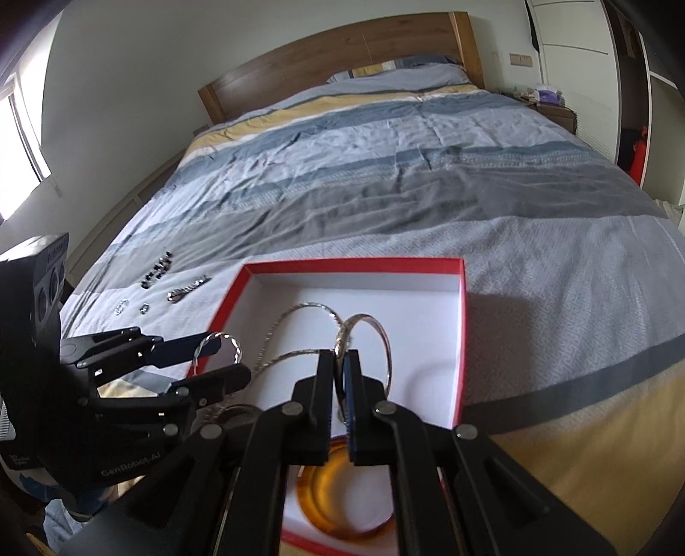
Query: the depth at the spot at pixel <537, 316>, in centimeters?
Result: 16.0 cm
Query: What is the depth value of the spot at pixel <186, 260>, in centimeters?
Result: 40.3 cm
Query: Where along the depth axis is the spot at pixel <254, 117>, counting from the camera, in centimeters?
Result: 117.7 cm
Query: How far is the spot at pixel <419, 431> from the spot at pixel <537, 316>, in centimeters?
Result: 16.6 cm
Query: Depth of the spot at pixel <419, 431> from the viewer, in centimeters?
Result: 6.2 cm
